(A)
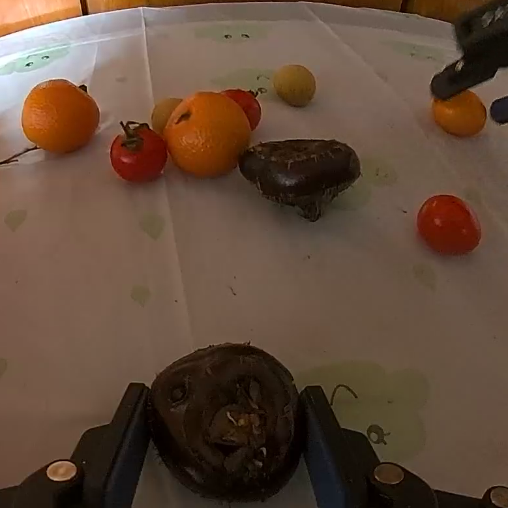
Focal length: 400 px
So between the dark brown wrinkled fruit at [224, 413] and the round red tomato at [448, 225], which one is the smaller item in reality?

round red tomato

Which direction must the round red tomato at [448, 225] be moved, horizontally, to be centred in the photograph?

left

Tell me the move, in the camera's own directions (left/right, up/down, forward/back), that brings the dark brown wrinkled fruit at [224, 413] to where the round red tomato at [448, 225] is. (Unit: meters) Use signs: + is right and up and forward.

0.098, 0.059, 0.054

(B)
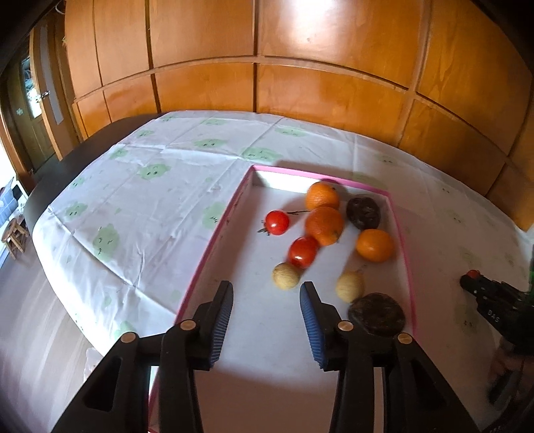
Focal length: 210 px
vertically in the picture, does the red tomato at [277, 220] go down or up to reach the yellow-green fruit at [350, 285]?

down

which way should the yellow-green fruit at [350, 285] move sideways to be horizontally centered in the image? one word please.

left

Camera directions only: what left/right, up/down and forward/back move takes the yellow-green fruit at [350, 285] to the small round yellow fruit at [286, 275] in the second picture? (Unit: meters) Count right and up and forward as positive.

-0.054, 0.009, 0.009

